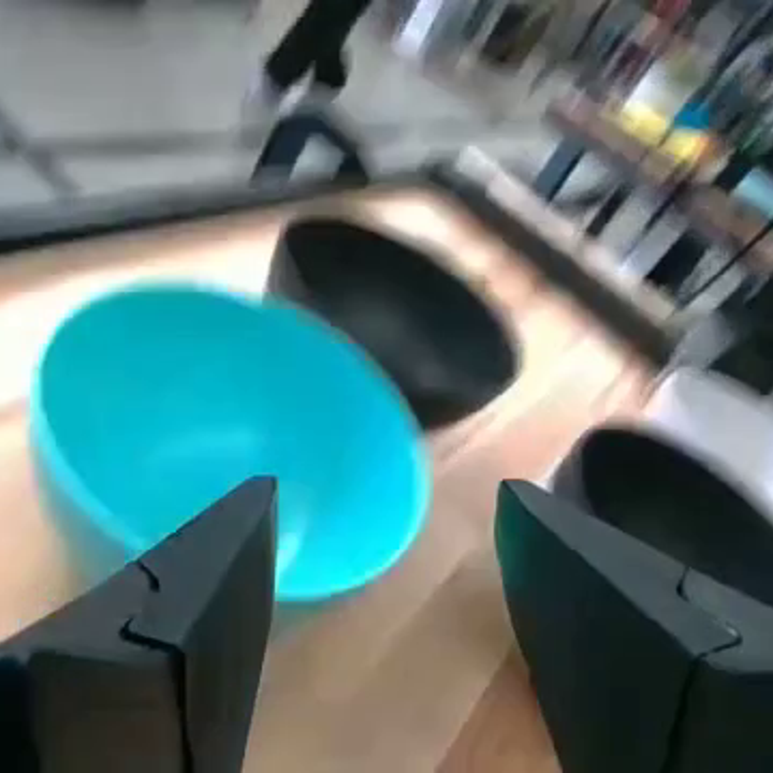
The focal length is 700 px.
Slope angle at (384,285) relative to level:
57°
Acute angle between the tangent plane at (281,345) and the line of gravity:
22°
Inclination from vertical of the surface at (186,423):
52°
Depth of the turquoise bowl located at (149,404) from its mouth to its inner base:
6.2 centimetres
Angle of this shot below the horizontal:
34°
